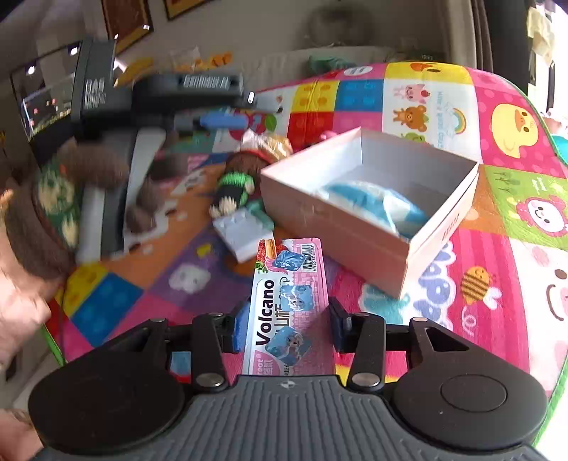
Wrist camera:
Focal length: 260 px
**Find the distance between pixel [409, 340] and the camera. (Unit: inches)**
3.2

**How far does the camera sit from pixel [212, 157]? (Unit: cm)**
58.0

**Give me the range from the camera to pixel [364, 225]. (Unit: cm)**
20.4

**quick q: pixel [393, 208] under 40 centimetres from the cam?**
yep

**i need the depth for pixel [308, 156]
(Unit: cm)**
33.5

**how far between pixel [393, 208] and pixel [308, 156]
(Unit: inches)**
5.5

